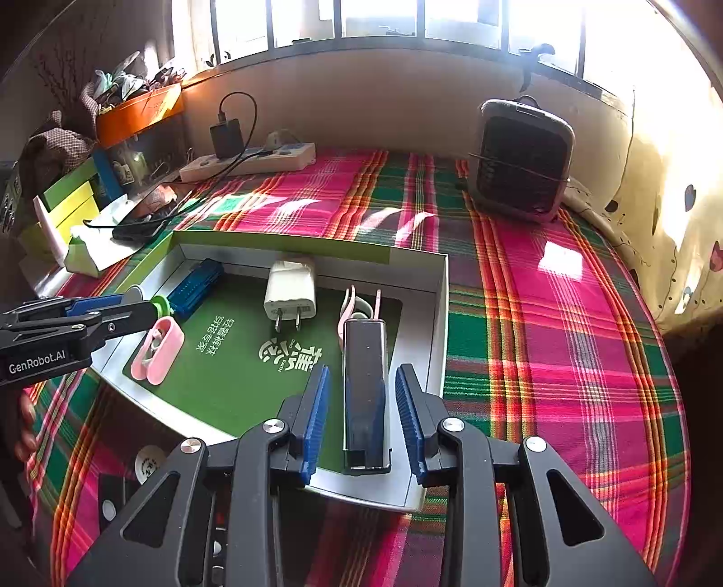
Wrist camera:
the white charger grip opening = 3.2 centimeters.
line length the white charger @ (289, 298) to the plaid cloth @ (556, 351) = 18.7 centimeters.
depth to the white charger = 16.9 centimeters.
